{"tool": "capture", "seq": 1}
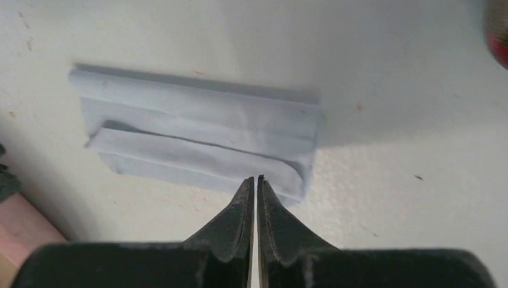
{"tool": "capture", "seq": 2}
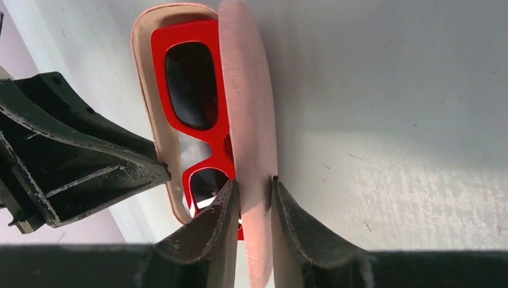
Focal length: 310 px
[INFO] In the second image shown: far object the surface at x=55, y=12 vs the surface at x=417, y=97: surface at x=55, y=12
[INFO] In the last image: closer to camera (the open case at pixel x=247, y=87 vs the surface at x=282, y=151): open case at pixel x=247, y=87
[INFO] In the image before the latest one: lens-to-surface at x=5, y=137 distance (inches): 8.5
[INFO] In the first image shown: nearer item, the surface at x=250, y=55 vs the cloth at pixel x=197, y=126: surface at x=250, y=55
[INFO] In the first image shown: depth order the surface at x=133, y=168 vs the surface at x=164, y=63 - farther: surface at x=133, y=168
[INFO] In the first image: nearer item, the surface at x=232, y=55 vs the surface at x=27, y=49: surface at x=232, y=55
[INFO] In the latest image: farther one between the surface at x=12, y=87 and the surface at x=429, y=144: surface at x=12, y=87
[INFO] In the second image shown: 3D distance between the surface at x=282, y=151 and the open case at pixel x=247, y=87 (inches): 2.7
